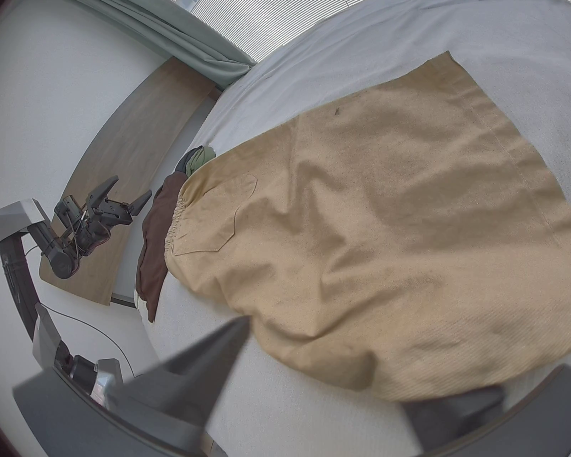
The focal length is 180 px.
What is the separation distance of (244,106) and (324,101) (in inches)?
15.06

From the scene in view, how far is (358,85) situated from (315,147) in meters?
0.115

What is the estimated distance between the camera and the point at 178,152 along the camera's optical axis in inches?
37.52

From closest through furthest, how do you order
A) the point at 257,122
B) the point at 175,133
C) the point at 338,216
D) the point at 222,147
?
the point at 338,216 < the point at 257,122 < the point at 222,147 < the point at 175,133

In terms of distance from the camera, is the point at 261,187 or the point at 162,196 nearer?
the point at 261,187

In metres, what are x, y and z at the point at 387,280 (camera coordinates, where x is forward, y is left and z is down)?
(0.097, -0.059, 0.031)

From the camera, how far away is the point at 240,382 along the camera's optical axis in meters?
0.151

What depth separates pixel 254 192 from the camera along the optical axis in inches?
8.93

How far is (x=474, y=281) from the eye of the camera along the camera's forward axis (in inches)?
2.58

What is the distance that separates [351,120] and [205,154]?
1.414 feet

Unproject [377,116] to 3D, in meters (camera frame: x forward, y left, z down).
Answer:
(0.139, -0.082, -0.103)

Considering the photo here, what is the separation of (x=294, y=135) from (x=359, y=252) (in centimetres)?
15.7

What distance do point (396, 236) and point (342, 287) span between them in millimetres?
48

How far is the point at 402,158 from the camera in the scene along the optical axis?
119 millimetres

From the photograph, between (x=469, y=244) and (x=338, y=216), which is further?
(x=338, y=216)

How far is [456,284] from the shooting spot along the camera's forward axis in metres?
0.072

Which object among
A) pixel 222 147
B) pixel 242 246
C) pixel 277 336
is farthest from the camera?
pixel 222 147

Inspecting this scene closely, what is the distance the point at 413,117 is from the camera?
0.386 ft

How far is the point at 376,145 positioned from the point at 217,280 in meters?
0.192

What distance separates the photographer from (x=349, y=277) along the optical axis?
0.117m

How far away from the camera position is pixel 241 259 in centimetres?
17.1

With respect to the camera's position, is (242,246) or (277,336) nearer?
(277,336)

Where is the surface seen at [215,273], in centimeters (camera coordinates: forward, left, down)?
(18.0, 7.1, 4.5)
